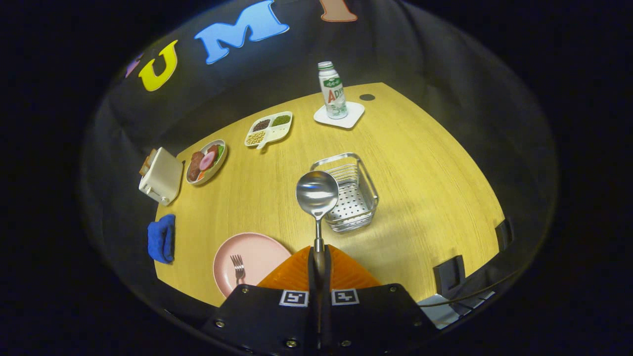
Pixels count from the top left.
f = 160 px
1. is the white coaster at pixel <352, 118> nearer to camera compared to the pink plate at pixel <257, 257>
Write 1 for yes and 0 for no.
0
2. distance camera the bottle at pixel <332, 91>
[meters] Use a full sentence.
The bottle at pixel <332, 91> lies at roughly 0.354 m from the camera.
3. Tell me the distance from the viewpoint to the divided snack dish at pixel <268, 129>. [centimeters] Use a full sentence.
From the viewpoint of this photo, the divided snack dish at pixel <268, 129> is 47.2 cm away.
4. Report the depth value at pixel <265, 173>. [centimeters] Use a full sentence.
Seen from the camera, pixel <265, 173> lies at a depth of 38.0 cm.
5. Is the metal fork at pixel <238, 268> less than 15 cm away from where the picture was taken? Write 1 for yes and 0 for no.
0
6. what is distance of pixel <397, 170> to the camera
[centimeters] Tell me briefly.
From the lens, pixel <397, 170> is about 30.3 cm away.
